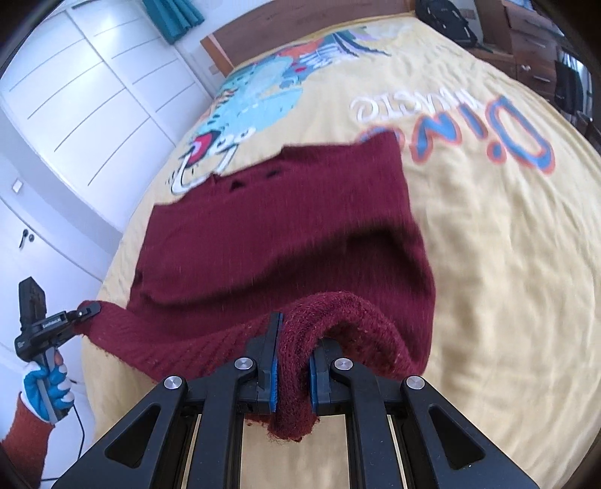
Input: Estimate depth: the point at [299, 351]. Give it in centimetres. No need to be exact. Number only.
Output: 9
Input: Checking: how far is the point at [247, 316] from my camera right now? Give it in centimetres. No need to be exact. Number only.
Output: 24
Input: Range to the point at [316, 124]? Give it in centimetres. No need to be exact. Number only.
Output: 40
